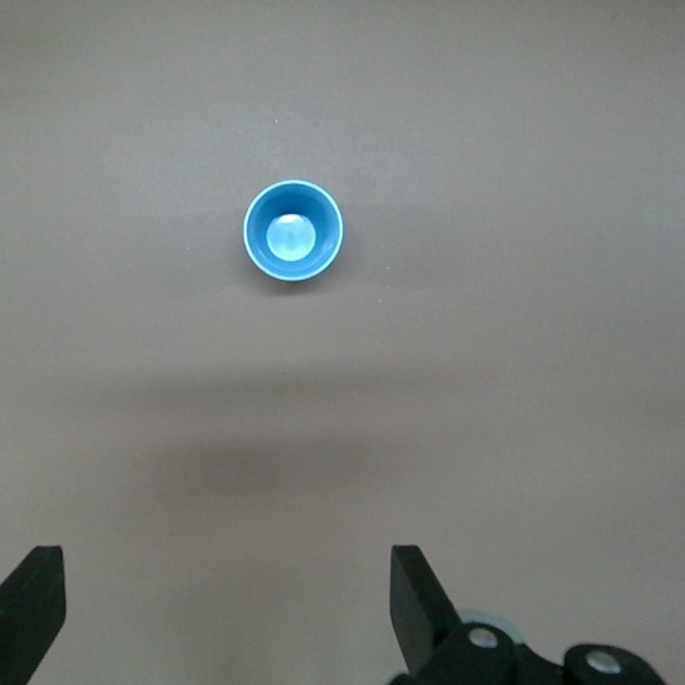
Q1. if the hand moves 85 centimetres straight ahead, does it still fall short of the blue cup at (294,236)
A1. No

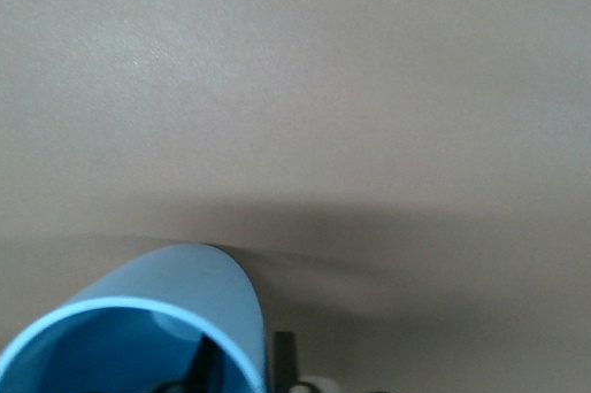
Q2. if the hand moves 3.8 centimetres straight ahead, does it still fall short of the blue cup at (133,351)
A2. No

